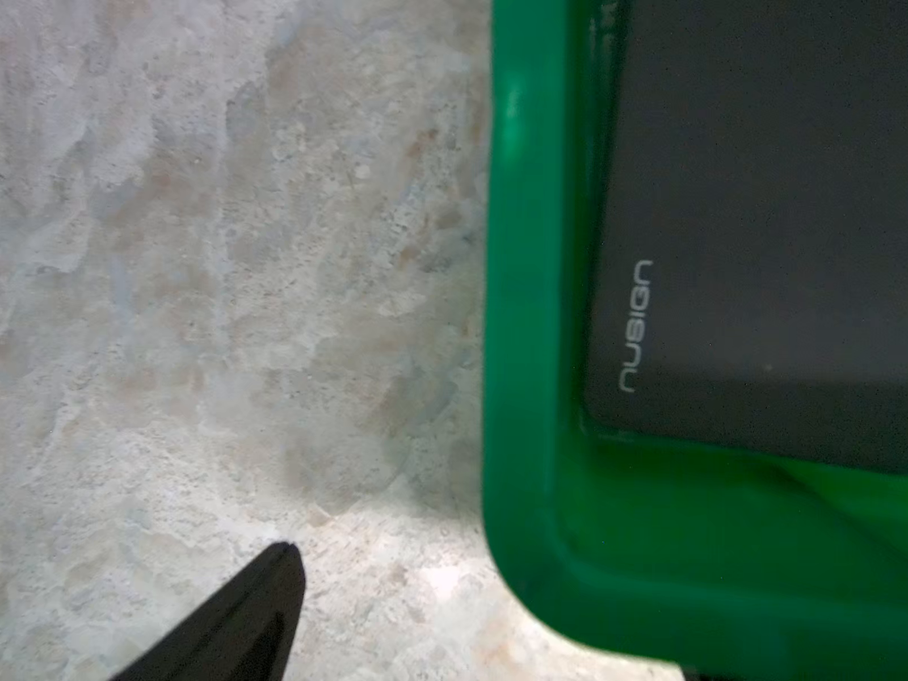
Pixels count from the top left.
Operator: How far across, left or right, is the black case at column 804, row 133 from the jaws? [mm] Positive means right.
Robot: 65
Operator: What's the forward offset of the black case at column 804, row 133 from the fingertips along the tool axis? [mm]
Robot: 25
